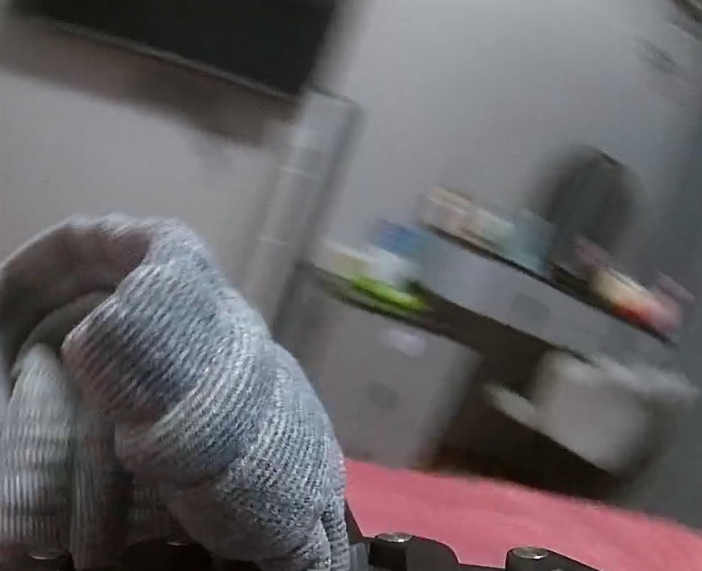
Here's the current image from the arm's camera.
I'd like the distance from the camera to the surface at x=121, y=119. 1.67 m
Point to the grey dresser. x=531, y=310
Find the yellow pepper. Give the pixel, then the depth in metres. can't see any yellow pepper
